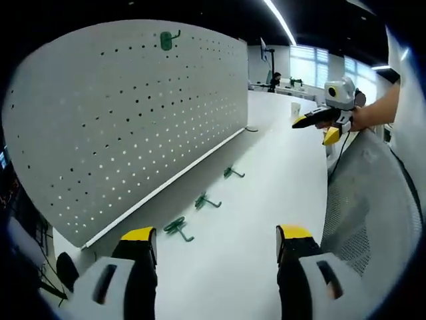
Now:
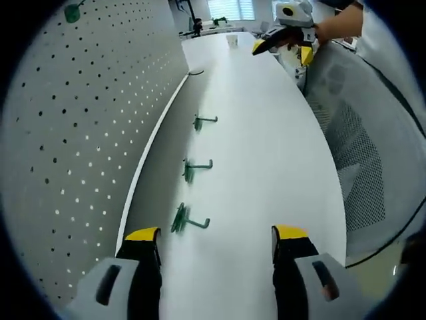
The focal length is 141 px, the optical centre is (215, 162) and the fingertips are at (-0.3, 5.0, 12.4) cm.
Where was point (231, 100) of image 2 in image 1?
[263, 165]
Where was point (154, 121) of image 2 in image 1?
[193, 158]
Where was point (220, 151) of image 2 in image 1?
[233, 199]
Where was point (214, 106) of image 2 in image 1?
[248, 164]
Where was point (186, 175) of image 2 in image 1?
[198, 202]
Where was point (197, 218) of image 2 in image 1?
[187, 233]
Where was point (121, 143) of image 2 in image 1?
[158, 162]
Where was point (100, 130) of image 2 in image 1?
[147, 144]
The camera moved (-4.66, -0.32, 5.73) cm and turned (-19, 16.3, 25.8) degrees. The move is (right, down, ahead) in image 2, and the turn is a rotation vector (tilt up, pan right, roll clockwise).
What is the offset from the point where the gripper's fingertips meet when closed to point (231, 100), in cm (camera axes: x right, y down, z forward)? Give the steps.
Same point in image 1: (263, 165)
Lens distortion: small
Without the rotation = (263, 165) rotated by (19, -16.3, -25.8) degrees = (210, 106)
Parallax in x = 210 - 231 = -21 px
Pixels from centre = 210 - 215 = -5 px
Depth = (focal length * move right - pixels from centre * move ahead) / parallax = (141 * (-4.66) - (-5) * 5.73) / (-21) = (-657.06 - (-28.65)) / (-21) = -628.41 / (-21) = 29.9 cm
Right of the camera ~ 3.7 cm
Down from the camera ~ -14.2 cm
From the fingertips = (right, down, depth) - fingertips = (3.7, -14.2, 29.9) - (-0.3, 5.0, 12.4) = (4.0, -19.2, 17.5) cm
If I closed now, would that point be between the fingertips? no
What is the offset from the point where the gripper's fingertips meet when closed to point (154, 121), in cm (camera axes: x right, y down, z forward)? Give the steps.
Same point in image 1: (193, 158)
Lens distortion: too large to triangulate
Estimated depth ~ 28.1 cm
Right of the camera ~ -13.4 cm
Down from the camera ~ -9.0 cm
From the fingertips = (right, down, depth) - fingertips = (-13.4, -9.0, 28.1) - (-0.3, 5.0, 12.4) = (-13.1, -14.0, 15.7) cm
If I closed now, would that point be between the fingertips? no
